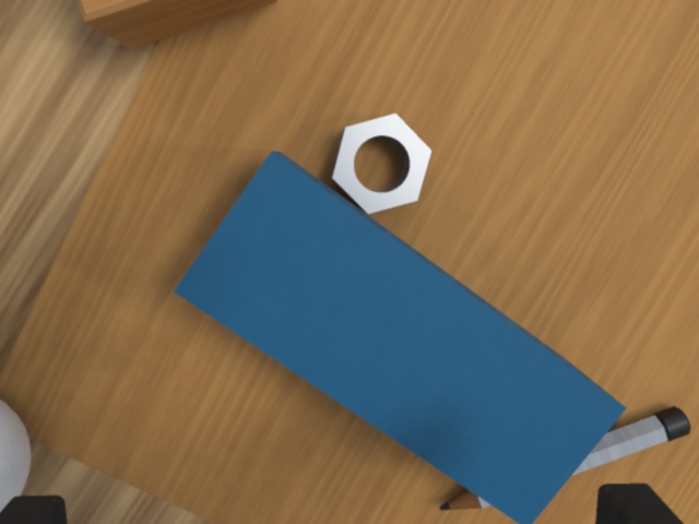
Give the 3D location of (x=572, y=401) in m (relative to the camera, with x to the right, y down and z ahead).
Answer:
(0.059, 0.037, 0.167)

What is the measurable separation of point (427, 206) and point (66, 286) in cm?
11.6

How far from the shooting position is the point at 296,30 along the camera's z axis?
189mm

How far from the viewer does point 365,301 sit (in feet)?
0.524

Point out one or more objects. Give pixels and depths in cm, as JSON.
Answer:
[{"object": "nut", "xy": [411, 163], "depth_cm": 18.3}, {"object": "block", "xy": [398, 341], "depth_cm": 16.2}, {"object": "pencil", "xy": [608, 448], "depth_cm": 20.7}]

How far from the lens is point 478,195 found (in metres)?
0.200

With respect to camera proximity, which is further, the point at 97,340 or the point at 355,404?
the point at 97,340

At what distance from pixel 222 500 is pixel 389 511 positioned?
57 millimetres

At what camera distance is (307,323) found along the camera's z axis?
0.160 m

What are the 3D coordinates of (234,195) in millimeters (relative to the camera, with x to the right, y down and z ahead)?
(-36, -20, 196)

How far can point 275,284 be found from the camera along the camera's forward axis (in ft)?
0.518

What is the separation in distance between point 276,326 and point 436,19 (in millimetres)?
104

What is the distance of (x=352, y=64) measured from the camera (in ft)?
0.627

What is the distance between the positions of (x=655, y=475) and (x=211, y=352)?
157 mm

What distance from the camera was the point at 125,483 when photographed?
8.31 inches

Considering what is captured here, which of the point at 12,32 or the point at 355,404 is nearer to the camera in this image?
the point at 355,404

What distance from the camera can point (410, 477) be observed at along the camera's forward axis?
0.215 metres
